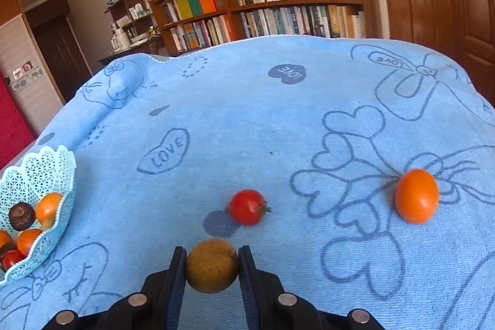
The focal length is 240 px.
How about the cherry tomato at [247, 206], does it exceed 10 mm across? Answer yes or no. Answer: Yes.
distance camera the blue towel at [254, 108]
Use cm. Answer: Approximately 29.1 cm.
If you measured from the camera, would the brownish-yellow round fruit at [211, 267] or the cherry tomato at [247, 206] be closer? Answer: The brownish-yellow round fruit.
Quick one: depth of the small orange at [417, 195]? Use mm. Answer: Approximately 122 mm.
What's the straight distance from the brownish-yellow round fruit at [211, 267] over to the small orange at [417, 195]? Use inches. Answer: Approximately 5.7 in.
